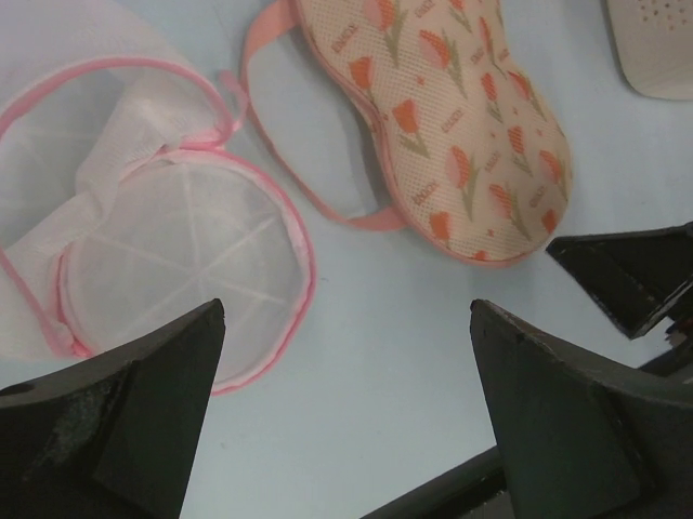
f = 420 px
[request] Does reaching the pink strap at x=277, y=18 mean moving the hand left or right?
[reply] Left.
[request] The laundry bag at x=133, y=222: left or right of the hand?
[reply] Left.
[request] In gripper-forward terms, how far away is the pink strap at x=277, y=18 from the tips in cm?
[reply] About 25.1 centimetres.
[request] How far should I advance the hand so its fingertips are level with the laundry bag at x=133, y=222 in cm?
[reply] About 11.1 centimetres.
